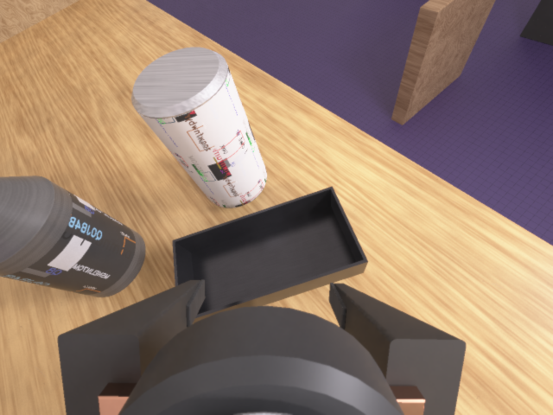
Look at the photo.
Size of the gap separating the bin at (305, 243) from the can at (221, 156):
27 millimetres
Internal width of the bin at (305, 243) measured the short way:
62 millimetres
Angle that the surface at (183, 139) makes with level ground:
90 degrees
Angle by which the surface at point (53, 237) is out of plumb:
0 degrees
